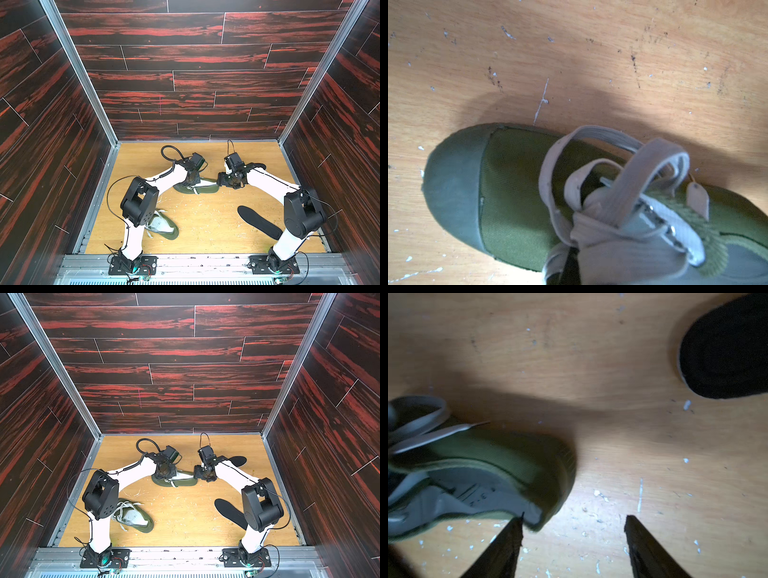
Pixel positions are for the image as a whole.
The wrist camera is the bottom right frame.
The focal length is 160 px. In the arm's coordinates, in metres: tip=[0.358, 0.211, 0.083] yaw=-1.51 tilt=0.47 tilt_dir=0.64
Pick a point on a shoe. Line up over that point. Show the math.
Shoe: at (492, 450)
Where the gripper would land: (587, 481)
Error right in the image ≈ -0.068 m
Error up in the image ≈ 0.036 m
Image right, in the arm's axes = (cos(yaw), sin(yaw)) = (cos(-1.51), sin(-1.51)) = (0.061, -0.998)
Image up, in the arm's axes = (-sin(yaw), cos(yaw)) = (0.998, 0.061)
Move = error right × image right + error up × image up = -0.068 × (0.061, -0.998) + 0.036 × (0.998, 0.061) = (0.032, 0.070) m
New position = tip + move = (0.358, 0.211) + (0.032, 0.070) = (0.390, 0.281) m
Distance to move = √(0.032² + 0.070²) = 0.077 m
Lined up to begin with (within 0.02 m)? 0.077 ≥ 0.02, so no
